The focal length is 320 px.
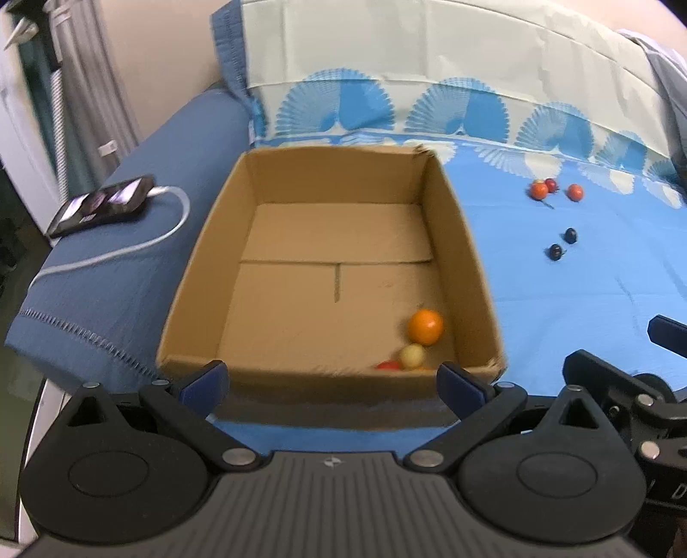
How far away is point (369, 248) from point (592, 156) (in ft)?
2.570

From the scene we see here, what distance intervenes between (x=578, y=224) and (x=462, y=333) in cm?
42.8

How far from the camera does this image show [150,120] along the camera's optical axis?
82.0 centimetres

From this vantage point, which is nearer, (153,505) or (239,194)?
(153,505)

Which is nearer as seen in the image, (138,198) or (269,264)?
(138,198)

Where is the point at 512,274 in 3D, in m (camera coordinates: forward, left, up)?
(0.426, -0.264, 0.017)

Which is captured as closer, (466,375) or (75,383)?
(466,375)

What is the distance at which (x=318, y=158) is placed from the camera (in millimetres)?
441

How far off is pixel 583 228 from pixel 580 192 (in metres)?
0.102

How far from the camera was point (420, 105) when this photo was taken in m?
0.618

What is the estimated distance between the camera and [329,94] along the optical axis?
2.004ft

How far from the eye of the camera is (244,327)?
362mm

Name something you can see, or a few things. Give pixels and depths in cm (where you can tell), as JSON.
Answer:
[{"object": "phone", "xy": [103, 205], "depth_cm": 30.3}, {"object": "open cardboard box", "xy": [466, 258], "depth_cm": 30.6}, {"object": "pale fan-patterned cloth", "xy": [430, 77], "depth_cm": 57.6}, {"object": "white charging cable", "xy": [184, 207]}, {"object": "pale yellow fruit", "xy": [412, 355], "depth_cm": 30.5}, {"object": "orange fruit", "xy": [425, 327], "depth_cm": 31.5}]

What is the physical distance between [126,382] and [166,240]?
0.165 meters

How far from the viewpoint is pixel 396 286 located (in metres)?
0.395

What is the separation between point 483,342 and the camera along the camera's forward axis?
251 mm

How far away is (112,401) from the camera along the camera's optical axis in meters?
0.072

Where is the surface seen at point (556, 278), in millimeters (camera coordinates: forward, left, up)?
(414, -347, 12)
